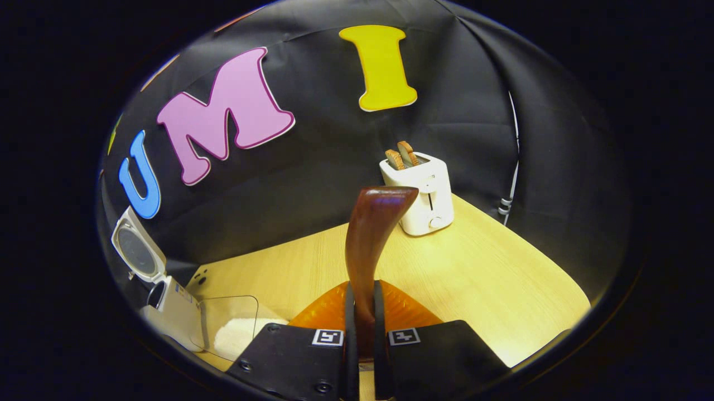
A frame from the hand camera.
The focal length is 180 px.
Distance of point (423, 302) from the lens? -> around 22.5 cm
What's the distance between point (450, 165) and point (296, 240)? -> around 54.7 cm
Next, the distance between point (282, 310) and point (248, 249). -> around 34.7 cm
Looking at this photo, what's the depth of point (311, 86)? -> around 29.4 cm
